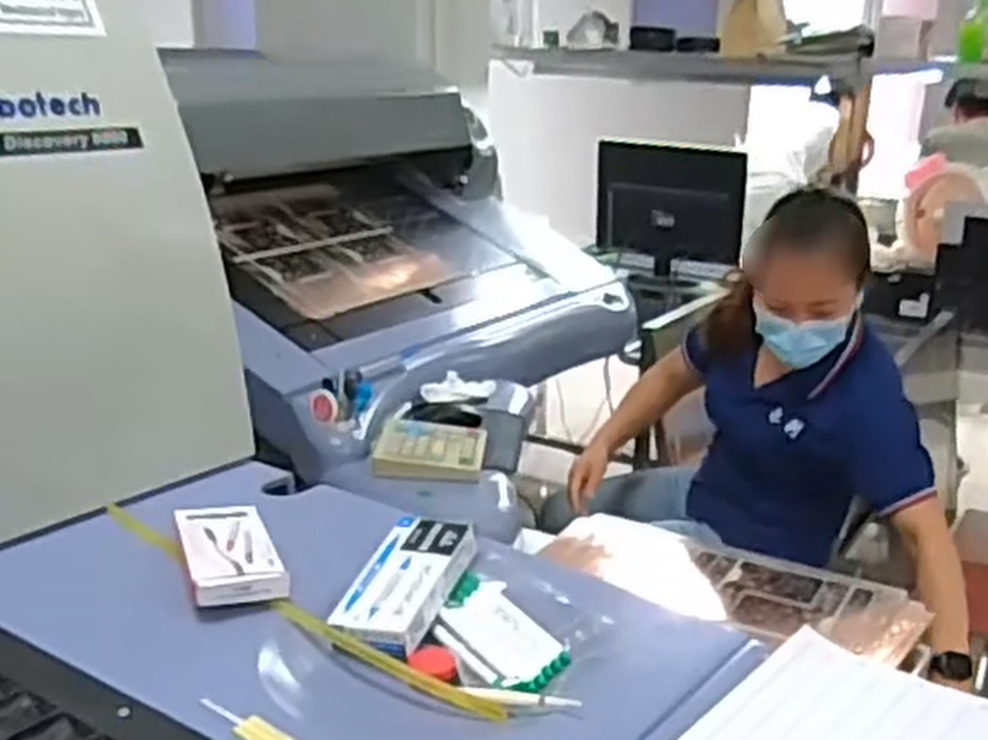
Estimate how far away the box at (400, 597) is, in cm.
88.1
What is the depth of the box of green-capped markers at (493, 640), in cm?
85.1
